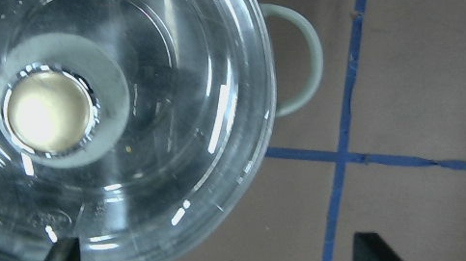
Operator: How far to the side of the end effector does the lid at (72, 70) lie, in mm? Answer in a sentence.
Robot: Measured left/right from the fingertips, the lid at (72, 70) sits 63 millimeters to the left.
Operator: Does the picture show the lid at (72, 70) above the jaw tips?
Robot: Yes.
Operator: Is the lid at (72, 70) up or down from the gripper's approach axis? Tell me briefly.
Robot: Move the gripper up.
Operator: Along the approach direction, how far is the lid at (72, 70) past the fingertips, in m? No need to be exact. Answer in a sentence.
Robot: The remaining forward travel before the fingers are even with the lid at (72, 70) is 0.06 meters.
